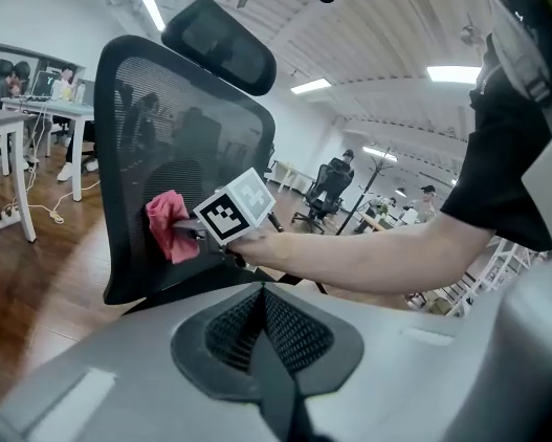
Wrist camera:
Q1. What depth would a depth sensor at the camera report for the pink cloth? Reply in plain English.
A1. I'd estimate 9.9 inches.

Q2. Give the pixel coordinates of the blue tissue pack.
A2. There isn't a blue tissue pack in this view.

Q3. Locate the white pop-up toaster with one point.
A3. I can't answer that: there isn't a white pop-up toaster in the photo.

